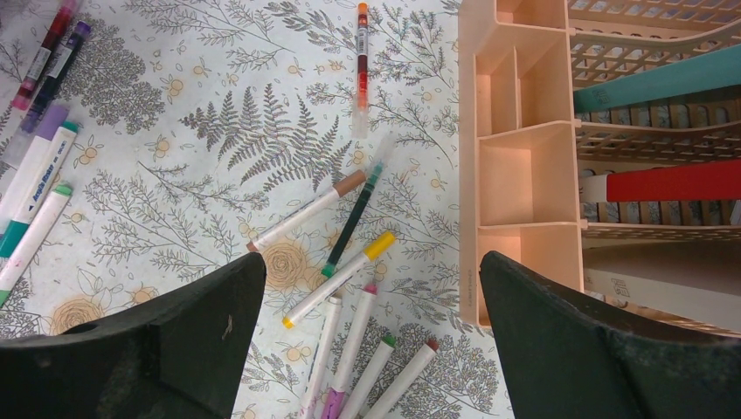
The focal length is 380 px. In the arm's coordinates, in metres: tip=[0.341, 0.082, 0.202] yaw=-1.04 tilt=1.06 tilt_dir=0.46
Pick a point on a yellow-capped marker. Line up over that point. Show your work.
Yellow-capped marker: pixel (379, 246)
Where the gripper would land: (349, 272)
Error right in the picture ≈ 0.027 m
Error up in the picture ≈ 0.024 m
Picture right, in the arm's axes = (cos(yaw), sin(yaw)) = (cos(-1.04), sin(-1.04)) = (0.506, -0.862)
Picture up, in the arm's axes = (-sin(yaw), cos(yaw)) = (0.862, 0.506)
Move = error right × picture right + error up × picture up = 0.027 × (0.506, -0.862) + 0.024 × (0.862, 0.506) = (0.034, -0.011) m
New position = tip + move = (0.341, 0.082) + (0.034, -0.011) = (0.375, 0.071) m
Length of the move = √(0.034² + (-0.011)²) = 0.036 m
Already lined up (within 0.02 m)? 0.036 ≥ 0.02, so no
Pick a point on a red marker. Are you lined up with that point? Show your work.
Red marker: pixel (22, 100)
Where the gripper would land: (349, 272)
Error right in the picture ≈ -0.286 m
Error up in the picture ≈ 0.149 m
Picture right, in the arm's axes = (cos(yaw), sin(yaw)) = (cos(-1.04), sin(-1.04)) = (0.506, -0.862)
Picture up, in the arm's axes = (-sin(yaw), cos(yaw)) = (0.862, 0.506)
Move = error right × picture right + error up × picture up = -0.286 × (0.506, -0.862) + 0.149 × (0.862, 0.506) = (-0.016, 0.322) m
New position = tip + move = (0.341, 0.082) + (-0.016, 0.322) = (0.325, 0.404) m
Length of the move = √((-0.016)² + 0.322²) = 0.322 m
Lined up (within 0.02 m)? 0.322 ≥ 0.02, so no
